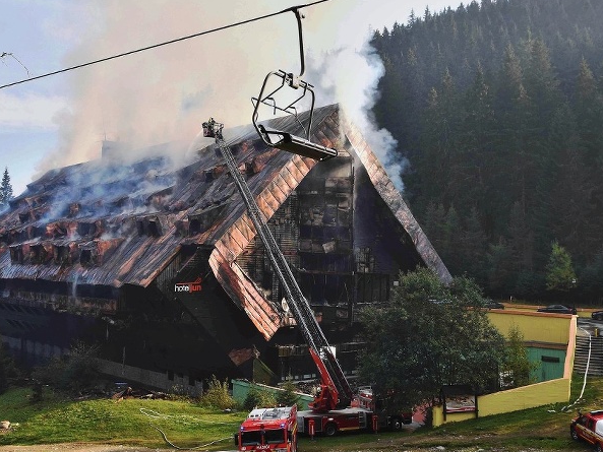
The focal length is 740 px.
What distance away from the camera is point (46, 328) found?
181 ft

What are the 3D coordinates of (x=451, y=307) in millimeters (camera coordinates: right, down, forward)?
(6474, 3498, 31640)

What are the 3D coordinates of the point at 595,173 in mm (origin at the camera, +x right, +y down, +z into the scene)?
(29827, -5369, 74368)

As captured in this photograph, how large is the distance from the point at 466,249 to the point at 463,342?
44743 millimetres

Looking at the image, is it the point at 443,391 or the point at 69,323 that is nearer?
the point at 443,391

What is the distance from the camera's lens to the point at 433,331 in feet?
101

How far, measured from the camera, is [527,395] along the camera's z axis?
31669mm

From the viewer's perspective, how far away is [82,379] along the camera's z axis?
1699 inches

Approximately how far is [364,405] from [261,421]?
836 centimetres

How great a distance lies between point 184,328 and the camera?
135ft

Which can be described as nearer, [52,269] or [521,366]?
[521,366]

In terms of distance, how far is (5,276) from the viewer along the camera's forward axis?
178 ft

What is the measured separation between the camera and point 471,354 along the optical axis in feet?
99.7

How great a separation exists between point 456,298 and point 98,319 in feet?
82.0

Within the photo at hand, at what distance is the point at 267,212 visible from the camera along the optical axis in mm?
41107

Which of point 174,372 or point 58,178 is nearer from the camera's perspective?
point 174,372

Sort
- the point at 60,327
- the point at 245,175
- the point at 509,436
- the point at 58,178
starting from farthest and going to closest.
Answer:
the point at 58,178 → the point at 60,327 → the point at 245,175 → the point at 509,436

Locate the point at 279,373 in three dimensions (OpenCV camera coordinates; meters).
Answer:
(-1.26, 8.33, 41.70)

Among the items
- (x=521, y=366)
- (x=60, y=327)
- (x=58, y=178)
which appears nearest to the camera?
(x=521, y=366)

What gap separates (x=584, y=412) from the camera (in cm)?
2558

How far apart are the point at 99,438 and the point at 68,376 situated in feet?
36.7

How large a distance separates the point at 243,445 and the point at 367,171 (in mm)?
25123

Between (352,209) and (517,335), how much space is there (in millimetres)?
14237
